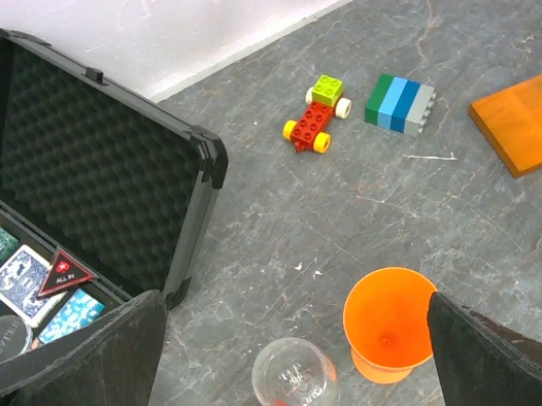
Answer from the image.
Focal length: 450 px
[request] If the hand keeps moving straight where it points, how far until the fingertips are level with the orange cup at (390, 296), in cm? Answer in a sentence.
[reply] For the fingertips to be even with the orange cup at (390, 296), the arm must advance 14.4 centimetres.
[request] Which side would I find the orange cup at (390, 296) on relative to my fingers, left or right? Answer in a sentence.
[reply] To center on the orange cup at (390, 296), the arm must translate right.
